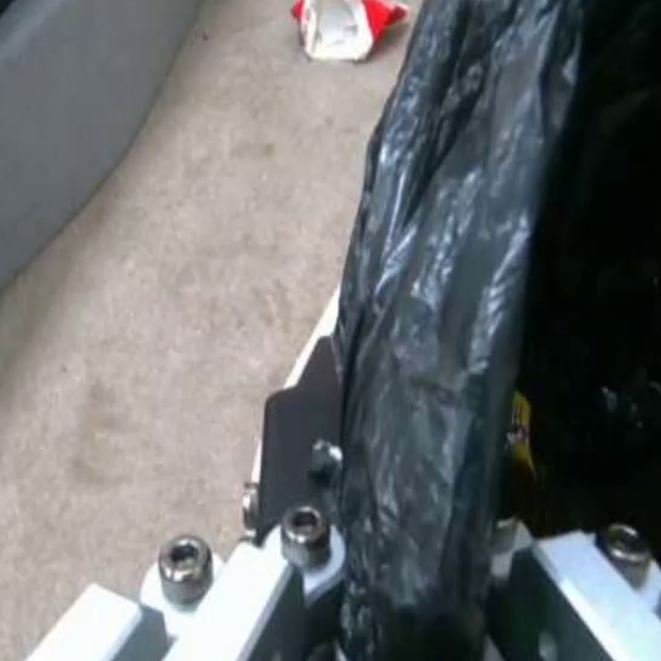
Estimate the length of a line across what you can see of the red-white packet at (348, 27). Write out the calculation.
Real span ≈ 12.1 cm
Opposite edges: (294, 5), (379, 41)
Apparent span = √((379 − 294)² + (41 − 5)²) = 92 px
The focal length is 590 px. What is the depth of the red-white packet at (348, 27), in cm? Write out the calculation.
Depth = focal length × real span / apparent span = 590 × 12.1 / 92 = 77.6 cm
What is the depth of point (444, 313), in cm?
9.3
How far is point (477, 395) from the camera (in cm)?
8.8
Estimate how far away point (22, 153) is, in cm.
61.9
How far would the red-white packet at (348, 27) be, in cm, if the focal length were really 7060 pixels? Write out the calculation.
Depth = focal length × real span / apparent span = 7060 × 12.1 / 92 = 928.5 cm
